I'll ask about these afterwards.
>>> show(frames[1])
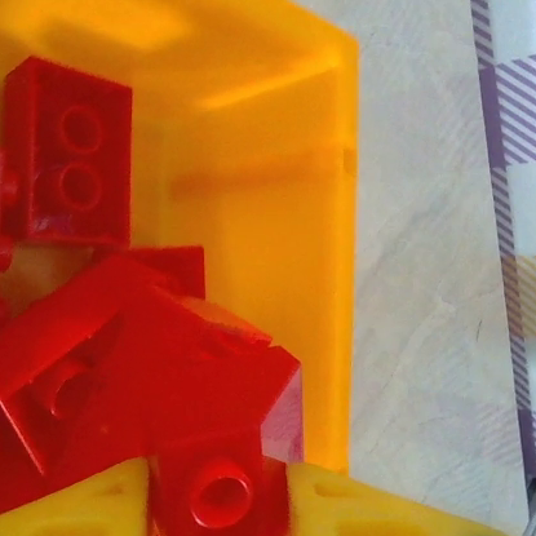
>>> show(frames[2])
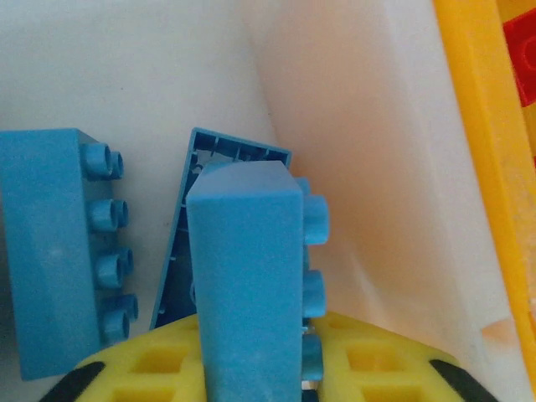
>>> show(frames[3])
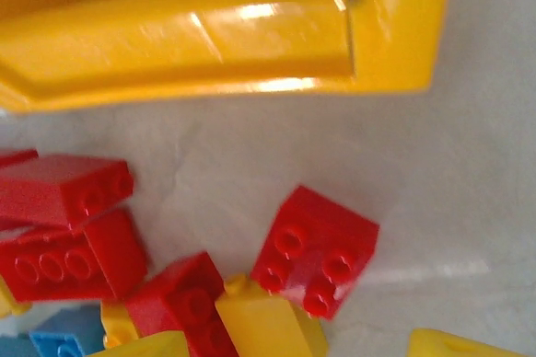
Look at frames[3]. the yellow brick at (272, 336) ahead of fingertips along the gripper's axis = 32 mm
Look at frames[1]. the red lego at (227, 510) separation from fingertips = 12 mm
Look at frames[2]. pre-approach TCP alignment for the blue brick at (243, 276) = Left: 4 mm, then up: 36 mm
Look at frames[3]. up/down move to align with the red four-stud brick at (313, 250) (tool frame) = Up: 15 mm
